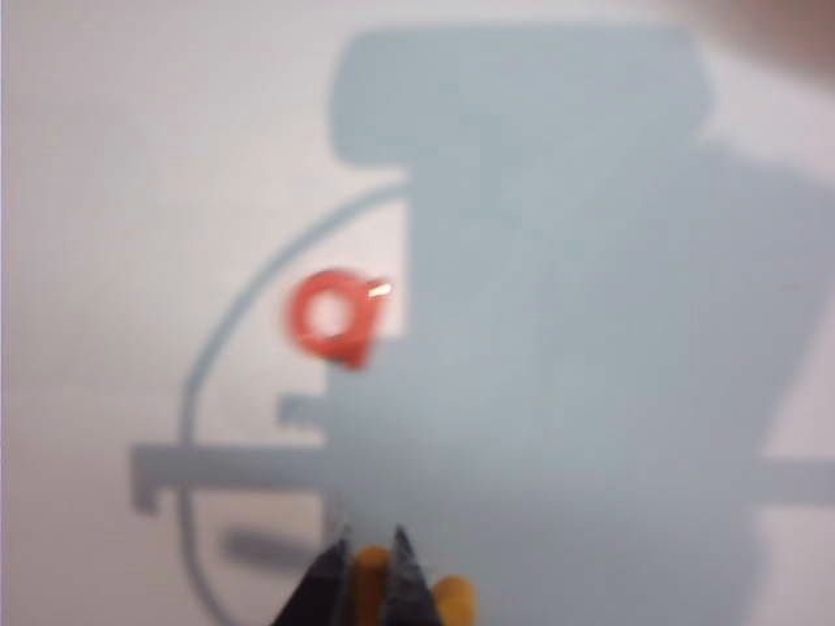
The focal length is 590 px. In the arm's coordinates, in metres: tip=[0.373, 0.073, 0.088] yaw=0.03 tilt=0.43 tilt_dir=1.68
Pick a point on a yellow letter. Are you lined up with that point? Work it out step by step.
Yellow letter: at (372, 574)
Going straight down, the gripper lands at: (400, 433)
Gap right in the picture: about 0.001 m
Gap up in the picture: about -0.006 m
Picture right, in the arm's axes = (cos(yaw), sin(yaw)) = (cos(0.03), sin(0.03)) = (1.000, 0.030)
Picture up, in the arm's axes = (-sin(yaw), cos(yaw)) = (-0.030, 1.000)
Move = gap right * picture right + gap up * picture up = 0.001 * (1.000, 0.030) + (-0.006) * (-0.030, 1.000) = (0.001, -0.006) m
New position = tip + move = (0.373, 0.073) + (0.001, -0.006) = (0.374, 0.067) m
Distance to move = sqrt(0.001^2 + (-0.006)^2) = 0.006 m
Lined up (within 0.02 m)? 0.006 < 0.02, so yes
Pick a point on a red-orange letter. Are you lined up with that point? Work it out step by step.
Red-orange letter: at (337, 317)
Going straight down, the gripper lands at: (400, 433)
Gap right in the picture: about -0.015 m
Gap up in the picture: about 0.029 m
Picture right, in the arm's axes = (cos(yaw), sin(yaw)) = (cos(0.03), sin(0.03)) = (1.000, 0.030)
Picture up, in the arm's axes = (-sin(yaw), cos(yaw)) = (-0.030, 1.000)
Move = gap right * picture right + gap up * picture up = -0.015 * (1.000, 0.030) + 0.029 * (-0.030, 1.000) = (-0.016, 0.029) m
New position = tip + move = (0.373, 0.073) + (-0.016, 0.029) = (0.357, 0.102) m
Distance to move = sqrt((-0.016)^2 + 0.029^2) = 0.033 m
Lined up (within 0.02 m)? 0.033 >= 0.02, so no
